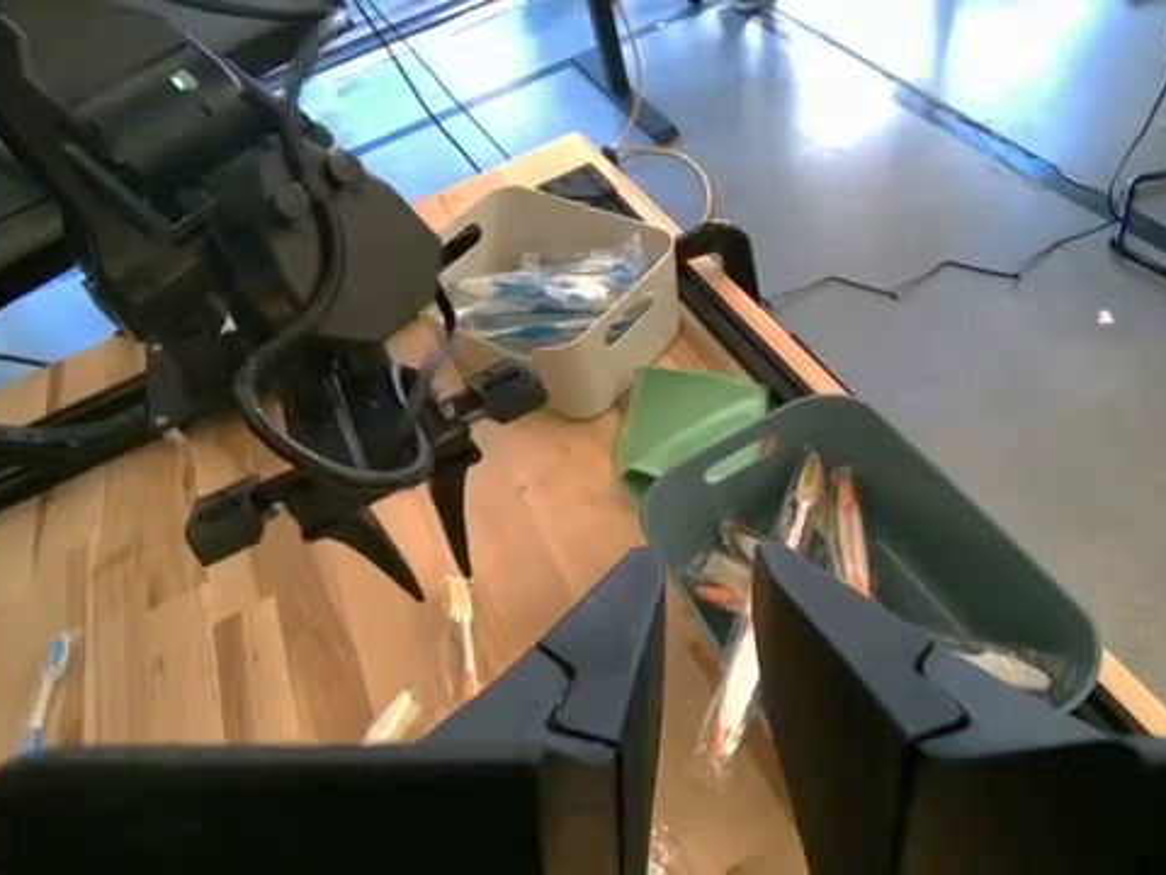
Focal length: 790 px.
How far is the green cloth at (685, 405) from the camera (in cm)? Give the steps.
Actual size ≈ 9.7 cm
Edge pixels: (616, 455), (729, 375)
Size in the image = √((729 − 616)² + (455 − 375)²) = 138 px
Distance = focal length × actual size ÷ size in the image = 790 × 9.7 ÷ 138 = 55.5 cm
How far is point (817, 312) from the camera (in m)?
1.826
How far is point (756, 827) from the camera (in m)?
0.376
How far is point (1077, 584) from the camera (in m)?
1.292
